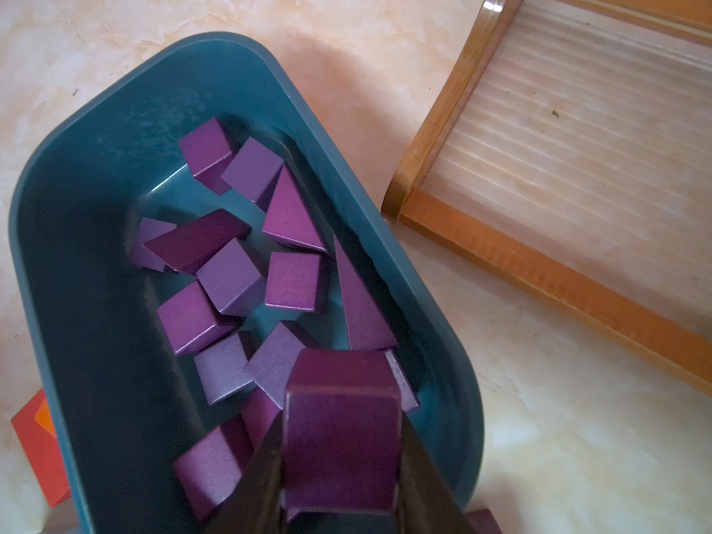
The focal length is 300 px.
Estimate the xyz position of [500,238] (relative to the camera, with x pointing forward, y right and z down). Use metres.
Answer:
(0.164, 0.076, -0.014)

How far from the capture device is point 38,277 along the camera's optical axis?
0.138 m

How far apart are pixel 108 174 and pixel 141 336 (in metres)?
0.098

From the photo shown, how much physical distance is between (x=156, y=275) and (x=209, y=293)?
0.203ft

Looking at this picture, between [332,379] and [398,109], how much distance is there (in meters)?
0.184

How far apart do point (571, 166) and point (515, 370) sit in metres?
0.119

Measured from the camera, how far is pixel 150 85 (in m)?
0.158

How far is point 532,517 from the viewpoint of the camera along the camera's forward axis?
0.530 ft

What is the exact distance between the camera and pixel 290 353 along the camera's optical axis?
155 millimetres

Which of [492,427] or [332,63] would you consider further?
[332,63]

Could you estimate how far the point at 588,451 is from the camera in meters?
0.165

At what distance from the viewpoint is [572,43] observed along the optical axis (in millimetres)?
202

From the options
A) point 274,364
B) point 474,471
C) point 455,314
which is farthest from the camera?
point 455,314

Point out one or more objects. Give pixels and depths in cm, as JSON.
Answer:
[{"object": "purple cube", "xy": [340, 444], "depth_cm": 7.5}]

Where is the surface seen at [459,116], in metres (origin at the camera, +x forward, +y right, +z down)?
(0.198, 0.067, -0.092)

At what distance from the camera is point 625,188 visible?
7.25 inches

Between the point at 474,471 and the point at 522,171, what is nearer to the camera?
the point at 474,471

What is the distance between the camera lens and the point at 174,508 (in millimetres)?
144
